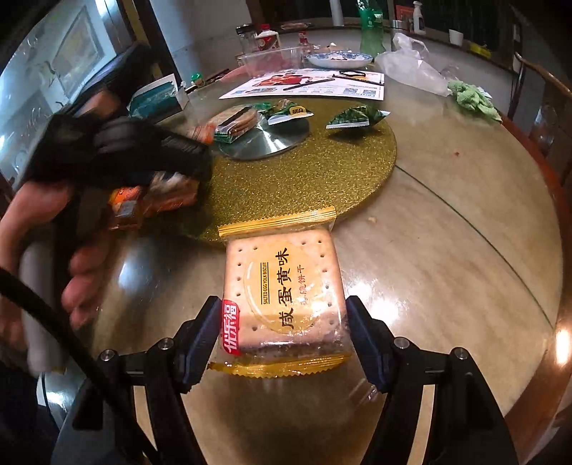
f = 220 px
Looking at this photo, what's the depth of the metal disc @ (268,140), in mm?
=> Somewhere near 237 mm.
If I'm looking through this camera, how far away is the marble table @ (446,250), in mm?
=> About 149 mm from the camera.
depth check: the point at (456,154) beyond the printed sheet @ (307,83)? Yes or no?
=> No.
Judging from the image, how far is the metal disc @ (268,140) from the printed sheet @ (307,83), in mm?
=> Roughly 210 mm.
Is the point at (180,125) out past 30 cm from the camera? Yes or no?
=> Yes.
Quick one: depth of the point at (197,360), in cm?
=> It's 8 cm away.
